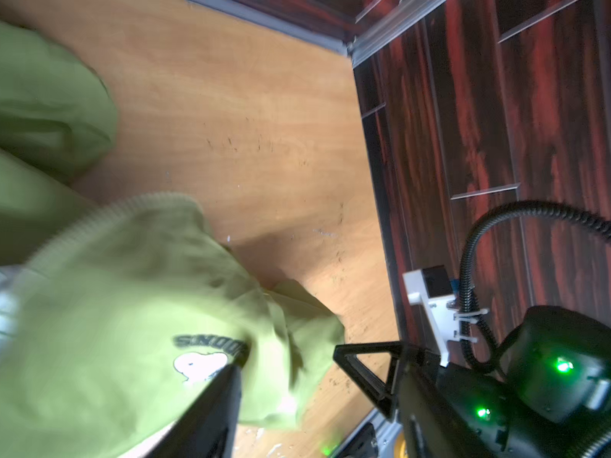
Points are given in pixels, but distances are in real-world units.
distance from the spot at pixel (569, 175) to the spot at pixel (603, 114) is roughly 8.2cm
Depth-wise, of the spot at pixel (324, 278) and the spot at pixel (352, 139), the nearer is the spot at pixel (324, 278).
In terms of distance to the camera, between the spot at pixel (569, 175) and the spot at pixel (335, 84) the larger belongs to the spot at pixel (335, 84).
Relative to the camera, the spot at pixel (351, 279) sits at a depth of 51.7cm.
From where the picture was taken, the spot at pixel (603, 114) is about 33.9cm away.
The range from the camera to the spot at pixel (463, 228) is 50.1cm.
